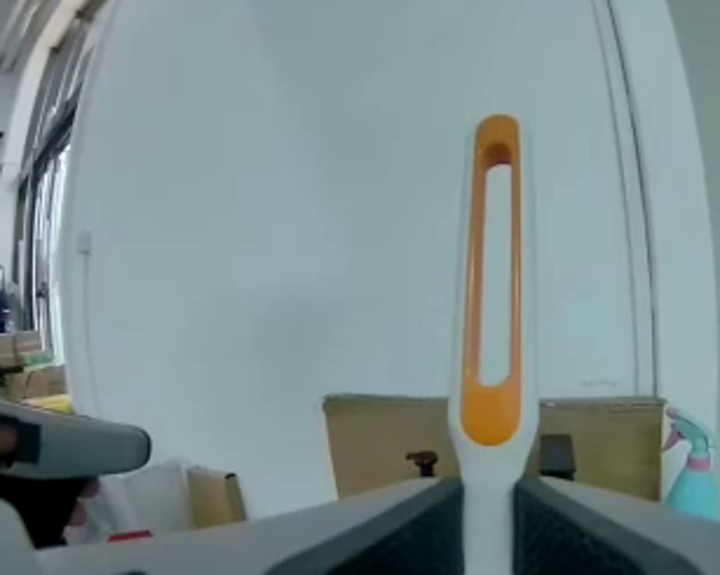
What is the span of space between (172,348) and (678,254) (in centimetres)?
119.3

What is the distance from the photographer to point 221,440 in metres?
0.912

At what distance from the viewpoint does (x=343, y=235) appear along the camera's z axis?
2.284 ft

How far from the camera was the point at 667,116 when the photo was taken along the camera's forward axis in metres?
0.363

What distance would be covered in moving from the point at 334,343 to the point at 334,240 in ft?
0.643

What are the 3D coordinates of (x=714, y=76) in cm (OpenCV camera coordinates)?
(65.8, -46.8, 42.0)

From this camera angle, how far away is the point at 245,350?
845 mm

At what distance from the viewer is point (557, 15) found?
1.590 ft

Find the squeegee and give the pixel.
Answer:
(496, 285)

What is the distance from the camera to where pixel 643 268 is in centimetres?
39.6

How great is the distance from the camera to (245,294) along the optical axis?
0.845m

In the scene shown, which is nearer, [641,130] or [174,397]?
[641,130]

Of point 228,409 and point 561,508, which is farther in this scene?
point 228,409

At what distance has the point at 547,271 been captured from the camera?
0.487m

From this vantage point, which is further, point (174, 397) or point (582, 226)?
point (174, 397)

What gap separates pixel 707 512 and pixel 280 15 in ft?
4.358

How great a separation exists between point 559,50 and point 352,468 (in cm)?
86.0

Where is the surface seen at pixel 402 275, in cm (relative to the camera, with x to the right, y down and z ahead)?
(7.2, -2.1, 62.5)
